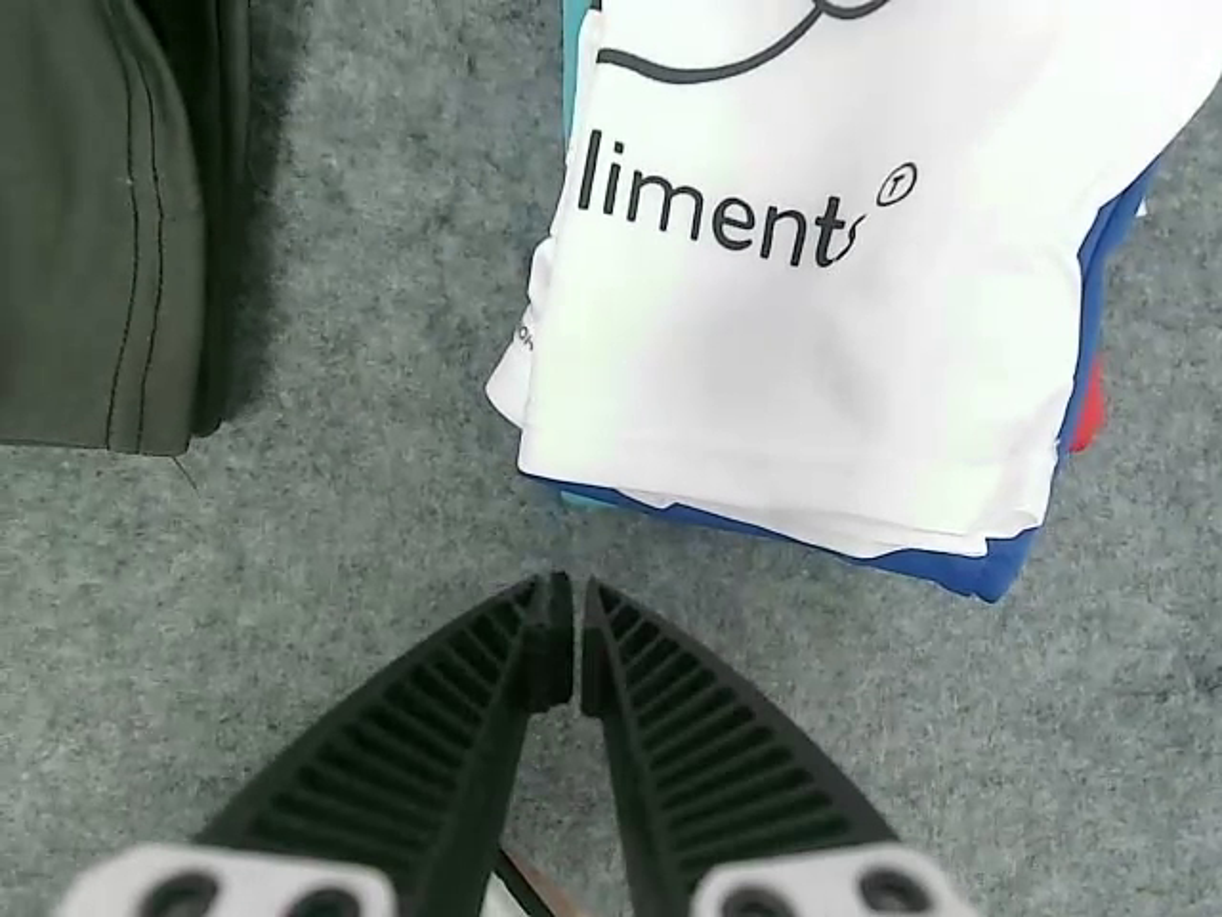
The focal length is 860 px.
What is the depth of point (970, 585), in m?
0.227
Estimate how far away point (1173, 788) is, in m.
0.293
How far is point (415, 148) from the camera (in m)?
0.254
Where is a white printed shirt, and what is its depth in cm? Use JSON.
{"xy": [841, 268], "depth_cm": 20.9}
